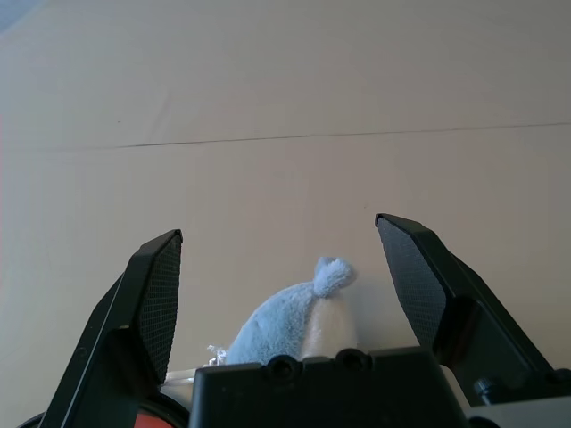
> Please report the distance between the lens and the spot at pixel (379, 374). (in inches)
About 2.4 inches from the camera.
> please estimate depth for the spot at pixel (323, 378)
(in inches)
That's 2.4 inches.
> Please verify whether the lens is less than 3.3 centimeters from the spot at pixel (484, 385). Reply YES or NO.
NO.
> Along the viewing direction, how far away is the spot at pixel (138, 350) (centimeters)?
Looks like 8.4 centimeters.
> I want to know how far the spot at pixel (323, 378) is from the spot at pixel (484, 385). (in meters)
Approximately 0.034 meters.
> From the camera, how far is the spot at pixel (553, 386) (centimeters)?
Around 6.4 centimeters.
